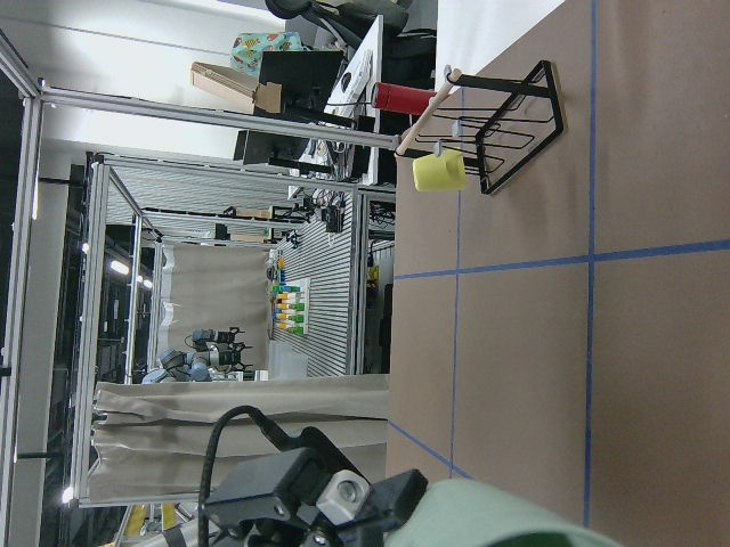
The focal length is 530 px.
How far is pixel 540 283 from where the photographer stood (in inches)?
32.59

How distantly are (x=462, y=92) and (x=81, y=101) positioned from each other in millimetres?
909

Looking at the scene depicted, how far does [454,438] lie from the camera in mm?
1081

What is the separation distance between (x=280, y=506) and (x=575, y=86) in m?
0.720

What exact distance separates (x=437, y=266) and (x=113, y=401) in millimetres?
1208

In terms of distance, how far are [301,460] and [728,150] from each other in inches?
20.55

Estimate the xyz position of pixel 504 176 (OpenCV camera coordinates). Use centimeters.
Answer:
(24.8, -17.0, 93.5)

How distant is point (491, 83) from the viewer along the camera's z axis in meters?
0.790

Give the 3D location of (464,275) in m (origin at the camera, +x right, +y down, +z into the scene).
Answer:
(0.202, 0.007, 1.071)

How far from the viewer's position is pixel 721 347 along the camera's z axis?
1.738 ft

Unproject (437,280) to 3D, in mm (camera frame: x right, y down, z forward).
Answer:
(164, 21, 1198)

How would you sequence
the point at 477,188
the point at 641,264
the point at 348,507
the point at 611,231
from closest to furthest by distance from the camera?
the point at 348,507
the point at 641,264
the point at 611,231
the point at 477,188

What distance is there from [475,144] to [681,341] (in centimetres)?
56.9

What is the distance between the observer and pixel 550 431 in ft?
2.578

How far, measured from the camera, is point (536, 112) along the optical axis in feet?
2.801

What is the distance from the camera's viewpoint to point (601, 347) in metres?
0.693

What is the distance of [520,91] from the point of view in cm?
80.9

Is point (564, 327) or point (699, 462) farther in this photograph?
point (564, 327)

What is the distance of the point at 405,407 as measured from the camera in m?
1.355

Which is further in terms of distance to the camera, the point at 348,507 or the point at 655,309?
the point at 655,309

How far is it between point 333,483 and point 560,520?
114 millimetres

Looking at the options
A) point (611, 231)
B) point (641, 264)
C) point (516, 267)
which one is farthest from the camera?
point (516, 267)
